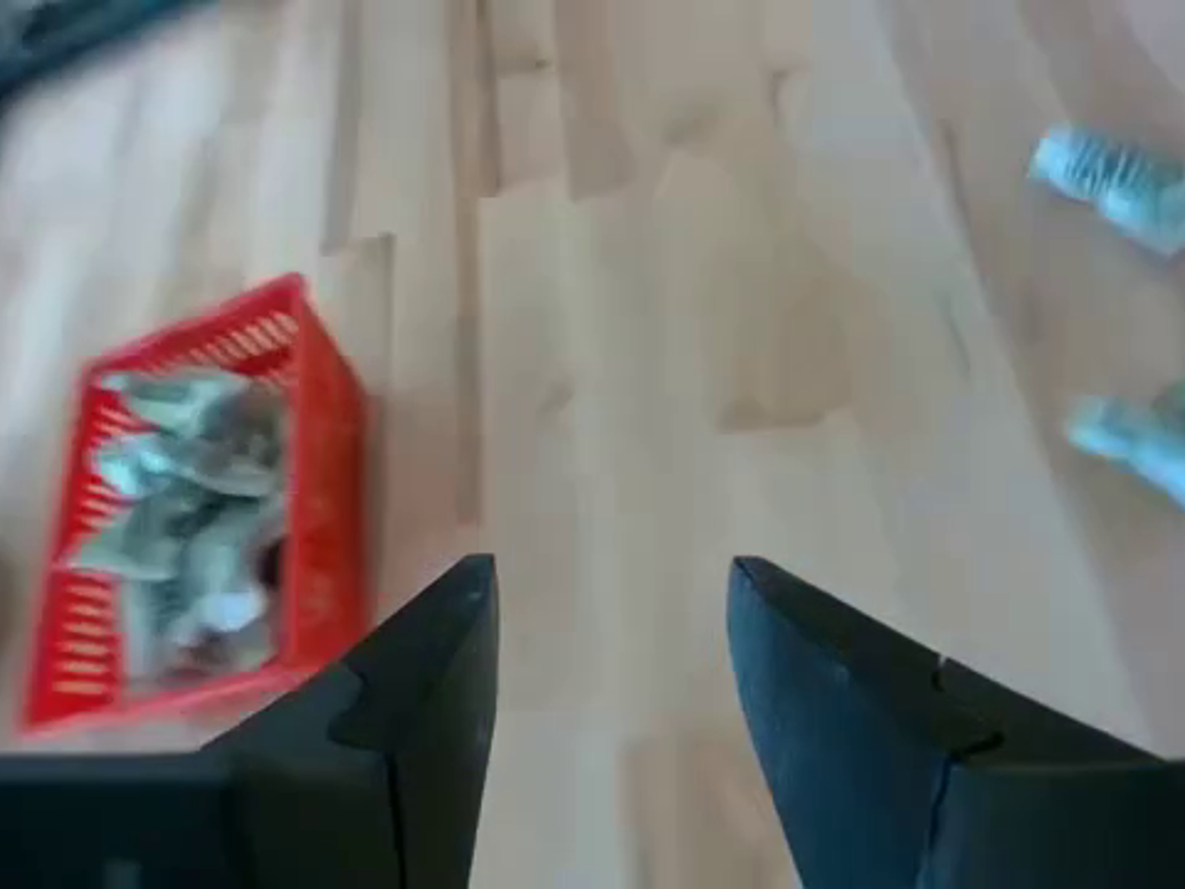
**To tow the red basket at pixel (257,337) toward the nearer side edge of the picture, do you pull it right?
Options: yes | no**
no

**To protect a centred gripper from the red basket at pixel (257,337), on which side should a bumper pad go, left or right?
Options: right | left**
left

